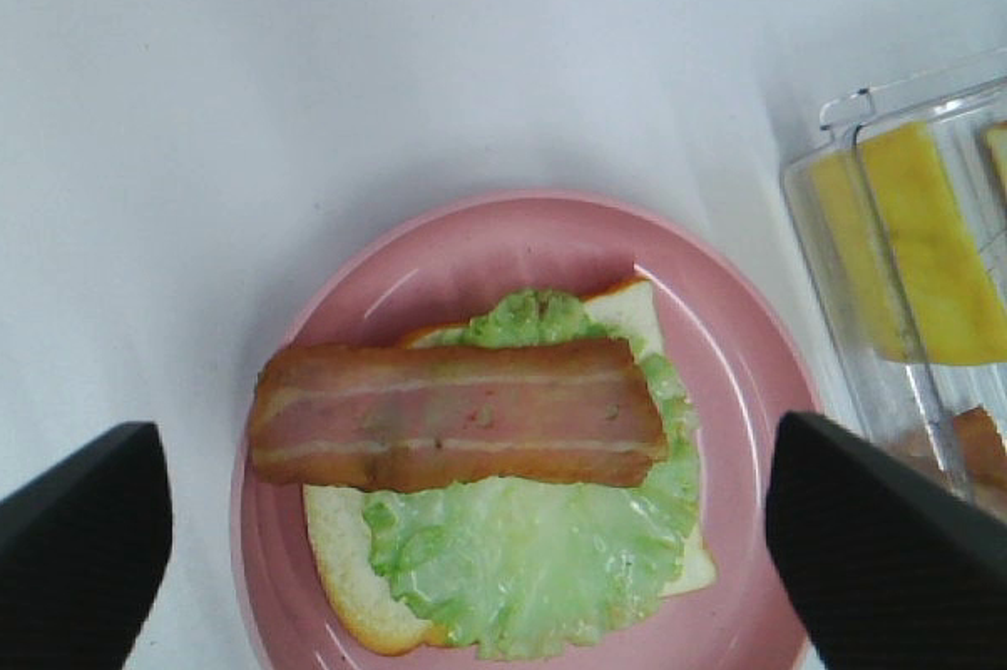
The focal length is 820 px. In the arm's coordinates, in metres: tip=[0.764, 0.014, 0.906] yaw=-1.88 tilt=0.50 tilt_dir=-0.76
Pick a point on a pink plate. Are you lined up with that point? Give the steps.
Pink plate: at (730, 639)
Spot straight below the gripper: (355, 395)
Error right in the picture: about 0.140 m
Error up in the picture: about -0.090 m
Picture right, in the arm's axes = (cos(yaw), sin(yaw)) = (cos(-1.88), sin(-1.88)) = (-0.304, -0.953)
Picture up, in the arm's axes = (-sin(yaw), cos(yaw)) = (0.953, -0.304)
Move = error right * picture right + error up * picture up = 0.140 * (-0.304, -0.953) + (-0.090) * (0.953, -0.304) = (-0.128, -0.106) m
New position = tip + move = (0.764, 0.014) + (-0.128, -0.106) = (0.636, -0.092) m
Distance to move = sqrt((-0.128)^2 + (-0.106)^2) = 0.166 m
Lined up (within 0.02 m)? 0.166 >= 0.02, so no
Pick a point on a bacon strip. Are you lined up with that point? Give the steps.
Bacon strip: at (373, 420)
Spot straight below the gripper: (355, 395)
Error right in the picture: about 0.006 m
Error up in the picture: about -0.008 m
Picture right, in the arm's axes = (cos(yaw), sin(yaw)) = (cos(-1.88), sin(-1.88)) = (-0.304, -0.953)
Picture up, in the arm's axes = (-sin(yaw), cos(yaw)) = (0.953, -0.304)
Move = error right * picture right + error up * picture up = 0.006 * (-0.304, -0.953) + (-0.008) * (0.953, -0.304) = (-0.009, -0.003) m
New position = tip + move = (0.764, 0.014) + (-0.009, -0.003) = (0.755, 0.011) m
Distance to move = sqrt((-0.009)^2 + (-0.003)^2) = 0.009 m
Lined up (within 0.02 m)? 0.009 < 0.02, so yes
